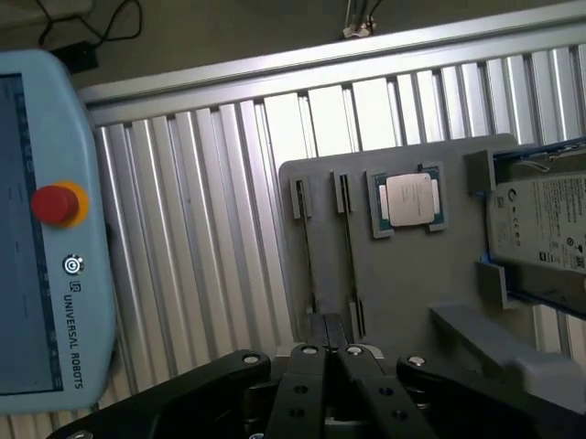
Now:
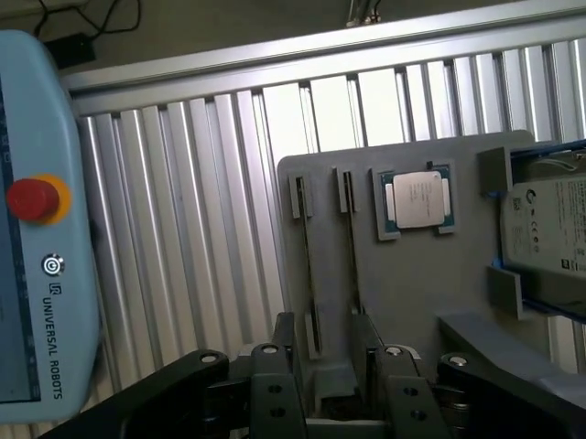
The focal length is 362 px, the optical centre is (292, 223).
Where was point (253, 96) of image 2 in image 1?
[255, 105]
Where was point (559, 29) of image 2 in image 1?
[540, 39]
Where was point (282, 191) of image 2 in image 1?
[283, 193]
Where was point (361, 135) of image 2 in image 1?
[356, 140]
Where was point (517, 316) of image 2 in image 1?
[502, 306]
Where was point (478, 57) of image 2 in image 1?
[464, 66]
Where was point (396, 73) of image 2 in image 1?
[388, 82]
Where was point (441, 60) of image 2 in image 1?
[430, 70]
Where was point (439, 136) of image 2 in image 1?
[428, 140]
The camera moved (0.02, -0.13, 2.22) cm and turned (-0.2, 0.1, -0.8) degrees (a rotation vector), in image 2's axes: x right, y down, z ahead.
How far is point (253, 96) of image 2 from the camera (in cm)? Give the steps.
Match in image 1: (255, 105)
Lens distortion: small
Without the rotation = (255, 105) rotated by (0.2, -0.1, 0.8) degrees = (256, 103)
Shift in y = 103 - 96 = 7 px, too small to triangulate
Depth by eye ≈ 30.5 cm
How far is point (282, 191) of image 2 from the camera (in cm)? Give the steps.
Match in image 1: (283, 193)
Lens distortion: small
Without the rotation = (283, 193) rotated by (0.2, -0.1, 0.8) degrees = (283, 192)
Shift in x = 283 - 282 = 1 px, too small to triangulate
Depth by eye ≈ 29.8 cm
